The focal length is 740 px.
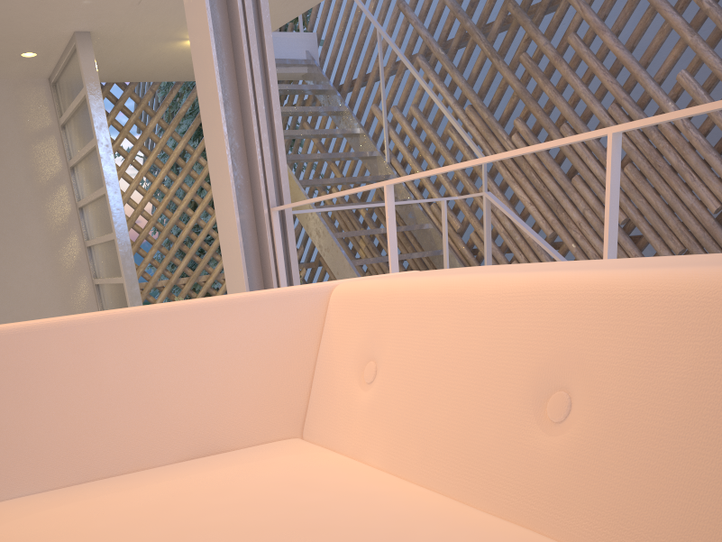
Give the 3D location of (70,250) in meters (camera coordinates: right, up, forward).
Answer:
(-1.34, 0.09, 3.67)

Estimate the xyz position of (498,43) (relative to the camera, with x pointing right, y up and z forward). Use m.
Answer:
(0.90, 1.38, 5.80)

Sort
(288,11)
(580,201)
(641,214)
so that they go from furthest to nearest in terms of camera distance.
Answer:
1. (288,11)
2. (580,201)
3. (641,214)

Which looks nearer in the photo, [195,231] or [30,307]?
[30,307]

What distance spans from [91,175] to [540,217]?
180 cm

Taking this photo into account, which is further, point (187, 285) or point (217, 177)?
point (187, 285)

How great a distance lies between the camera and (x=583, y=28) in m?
5.13

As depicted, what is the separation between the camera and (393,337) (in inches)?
26.0

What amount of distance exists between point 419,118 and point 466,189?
0.36 metres

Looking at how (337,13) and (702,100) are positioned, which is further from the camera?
(337,13)

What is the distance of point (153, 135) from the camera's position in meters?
4.08

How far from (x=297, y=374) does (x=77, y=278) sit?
125 inches

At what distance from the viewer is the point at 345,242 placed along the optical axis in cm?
413

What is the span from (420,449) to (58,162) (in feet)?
11.3

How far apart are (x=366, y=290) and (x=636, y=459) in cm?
36

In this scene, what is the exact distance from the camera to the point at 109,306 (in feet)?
11.6

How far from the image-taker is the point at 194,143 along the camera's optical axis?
5.08 meters

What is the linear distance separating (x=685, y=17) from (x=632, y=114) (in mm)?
2085

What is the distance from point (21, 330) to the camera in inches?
25.6

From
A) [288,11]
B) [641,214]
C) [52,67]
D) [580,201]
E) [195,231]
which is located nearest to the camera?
[641,214]

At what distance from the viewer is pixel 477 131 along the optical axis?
10.8ft

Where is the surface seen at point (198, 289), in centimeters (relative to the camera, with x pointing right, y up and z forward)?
(-116, -13, 561)

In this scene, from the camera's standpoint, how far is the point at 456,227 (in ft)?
11.2
